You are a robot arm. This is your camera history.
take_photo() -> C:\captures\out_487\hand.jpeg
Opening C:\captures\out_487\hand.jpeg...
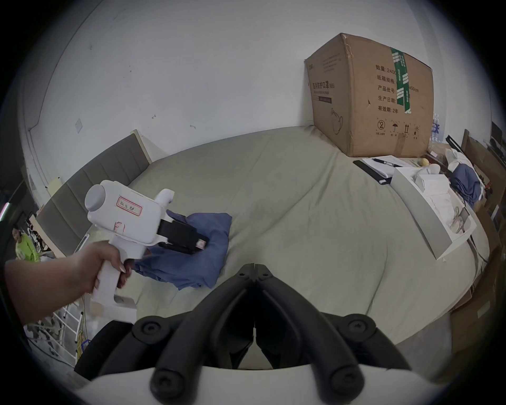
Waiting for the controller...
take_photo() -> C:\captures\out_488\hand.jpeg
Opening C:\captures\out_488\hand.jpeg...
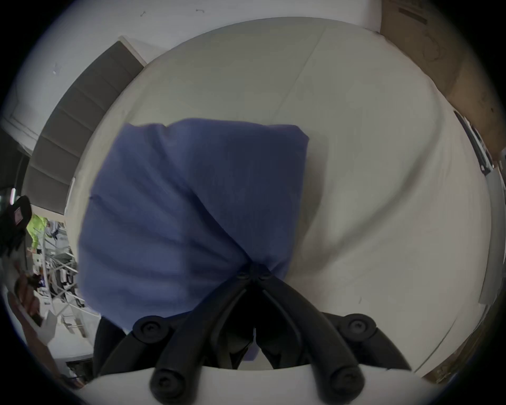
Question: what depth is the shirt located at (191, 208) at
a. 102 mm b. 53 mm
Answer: a.

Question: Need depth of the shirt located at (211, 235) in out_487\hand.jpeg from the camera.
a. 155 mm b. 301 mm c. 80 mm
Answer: b.

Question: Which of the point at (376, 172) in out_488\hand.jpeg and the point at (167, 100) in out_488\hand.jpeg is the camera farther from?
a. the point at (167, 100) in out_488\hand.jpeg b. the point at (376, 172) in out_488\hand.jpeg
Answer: a.

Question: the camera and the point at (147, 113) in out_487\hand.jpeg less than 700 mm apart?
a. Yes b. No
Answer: b.

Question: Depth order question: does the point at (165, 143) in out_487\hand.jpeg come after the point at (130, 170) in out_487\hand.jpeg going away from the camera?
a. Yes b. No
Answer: a.

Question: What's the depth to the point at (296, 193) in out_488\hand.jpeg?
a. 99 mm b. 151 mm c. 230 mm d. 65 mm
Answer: a.

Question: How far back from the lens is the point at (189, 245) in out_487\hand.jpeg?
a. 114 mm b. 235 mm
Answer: b.

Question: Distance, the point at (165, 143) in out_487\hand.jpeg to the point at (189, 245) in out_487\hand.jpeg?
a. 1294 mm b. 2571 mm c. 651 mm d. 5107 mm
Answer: a.

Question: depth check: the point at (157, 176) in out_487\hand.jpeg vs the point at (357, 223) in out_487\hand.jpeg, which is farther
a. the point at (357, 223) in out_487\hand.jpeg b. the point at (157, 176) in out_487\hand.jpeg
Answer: b.

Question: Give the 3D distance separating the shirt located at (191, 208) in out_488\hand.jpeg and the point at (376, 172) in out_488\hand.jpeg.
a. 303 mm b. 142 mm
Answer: b.

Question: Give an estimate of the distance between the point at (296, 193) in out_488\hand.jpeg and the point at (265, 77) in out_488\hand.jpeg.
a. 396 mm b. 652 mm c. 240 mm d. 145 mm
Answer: d.

